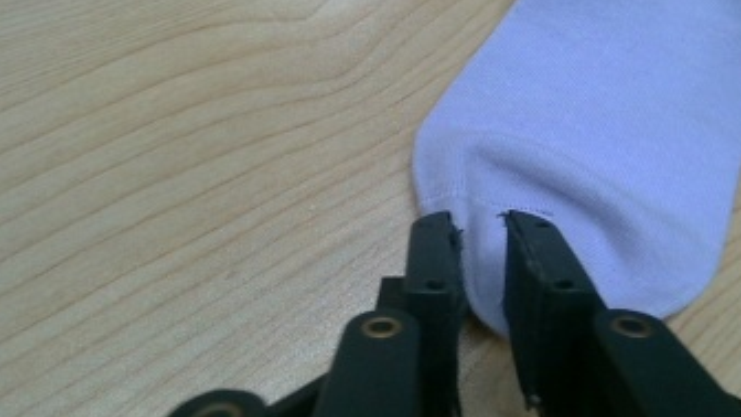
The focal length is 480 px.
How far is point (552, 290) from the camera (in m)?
0.07
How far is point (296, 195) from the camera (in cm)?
11.8
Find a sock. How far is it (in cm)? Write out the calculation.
Location: (587, 126)
Edge pixels: (465, 67), (738, 175)
Apparent span = √((738 - 465)² + (175 - 67)²) = 294 px
True span ≈ 8.3 cm
Depth = focal length × true span / apparent span = 480 × 8.3 / 294 = 13.6 cm
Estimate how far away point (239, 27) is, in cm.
13.8
